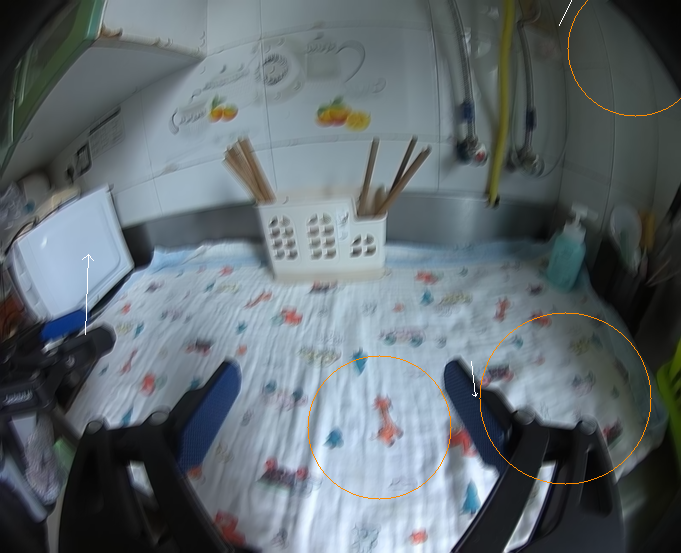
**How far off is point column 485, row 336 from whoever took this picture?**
299 millimetres

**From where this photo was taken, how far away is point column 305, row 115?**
413 millimetres

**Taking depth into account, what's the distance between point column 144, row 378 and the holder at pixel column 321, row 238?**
332 millimetres

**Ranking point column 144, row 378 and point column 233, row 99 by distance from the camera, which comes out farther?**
Point column 233, row 99

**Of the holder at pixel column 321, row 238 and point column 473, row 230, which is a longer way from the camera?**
Point column 473, row 230

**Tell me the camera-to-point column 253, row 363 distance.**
298 millimetres

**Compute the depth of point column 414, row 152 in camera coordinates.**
440 millimetres

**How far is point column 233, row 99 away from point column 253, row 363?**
490 millimetres

